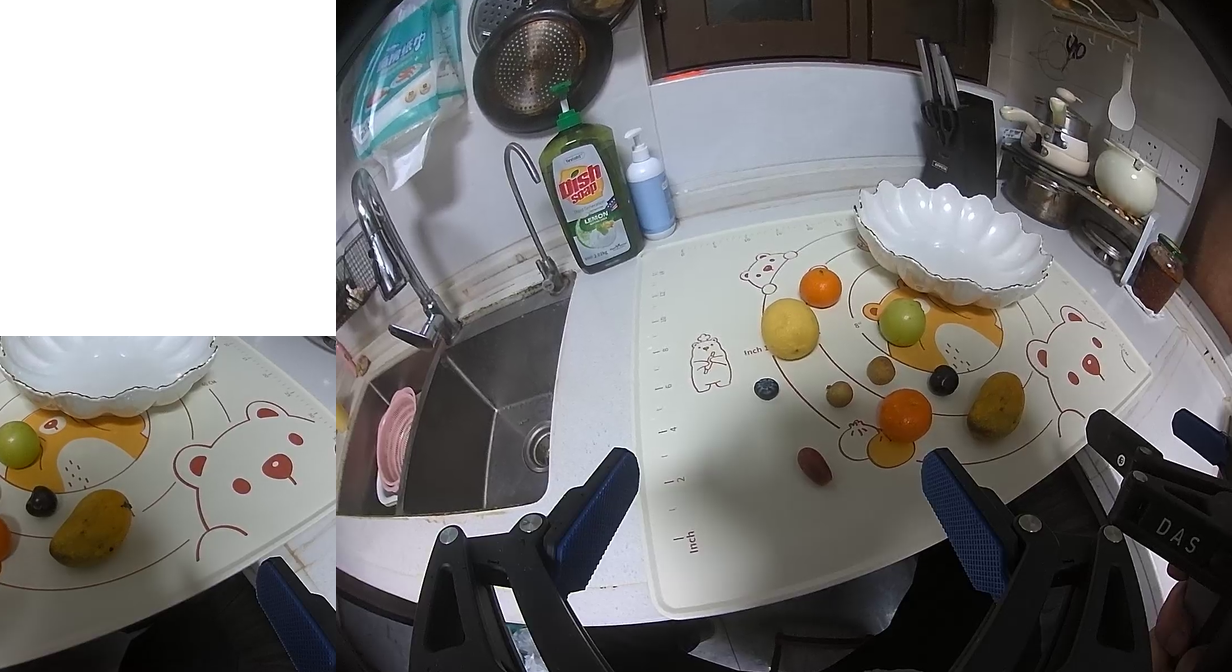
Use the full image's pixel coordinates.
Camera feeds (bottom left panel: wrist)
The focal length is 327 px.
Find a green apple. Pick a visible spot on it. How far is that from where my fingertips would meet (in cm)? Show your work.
Where the fingertips would meet: pixel (123, 554), depth ~ 12.9 cm
Green apple: pixel (17, 443), depth ~ 31.1 cm
Ahead = object depth - fingertip depth = 31.1 - 12.9 = 18.2 cm
Right of the fingertips ~ -10.4 cm
Down from the fingertips ~ -5.7 cm
Total distance = sqrt(ahead**2 + right**2 + down**2) = sqrt(18.2**2 + (-10.4)**2 + (-5.7)**2) = 21.7 cm
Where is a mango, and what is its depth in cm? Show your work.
Location: (92, 527)
Edges: (68, 566), (122, 493)
Span in pixels = sqrt((122 - 68)**2 + (566 - 493)**2) = 91 px
Real span ~ 7.4 cm
Distance = focal length * real span / span in pixels = 327 * 7.4 / 91 = 26.6 cm
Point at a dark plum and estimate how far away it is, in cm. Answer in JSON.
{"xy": [41, 501], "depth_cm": 28.2}
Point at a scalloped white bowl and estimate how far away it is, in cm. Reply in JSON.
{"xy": [106, 350], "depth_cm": 47.4}
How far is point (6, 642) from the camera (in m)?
0.22
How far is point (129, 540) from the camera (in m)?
0.28
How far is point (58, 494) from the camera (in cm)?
31.3
